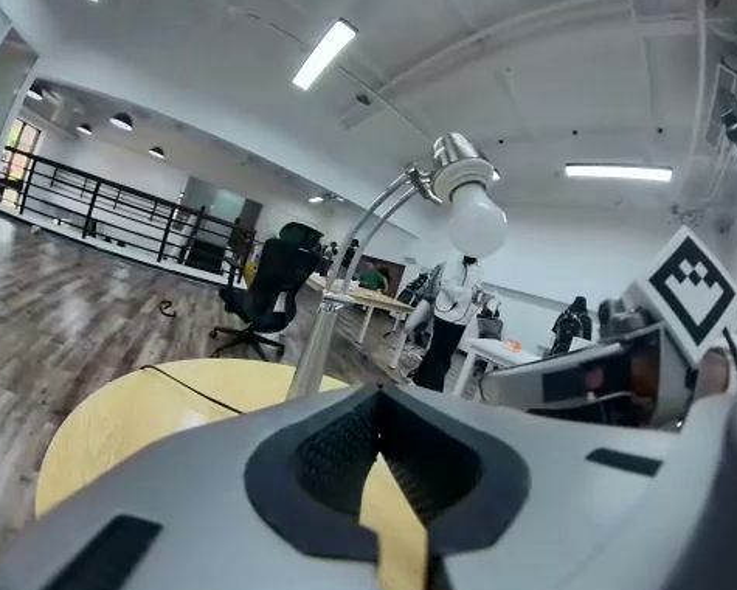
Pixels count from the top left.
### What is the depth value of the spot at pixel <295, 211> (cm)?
Approximately 590.4 centimeters

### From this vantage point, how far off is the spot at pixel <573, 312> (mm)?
Approximately 2395 millimeters

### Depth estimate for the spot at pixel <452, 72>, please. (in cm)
Approximately 192.2 centimeters

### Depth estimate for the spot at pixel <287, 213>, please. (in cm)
Approximately 585.6 centimeters

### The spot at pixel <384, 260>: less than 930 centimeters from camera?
Yes

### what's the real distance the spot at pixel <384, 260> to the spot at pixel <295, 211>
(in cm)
Approximately 271.3 centimeters

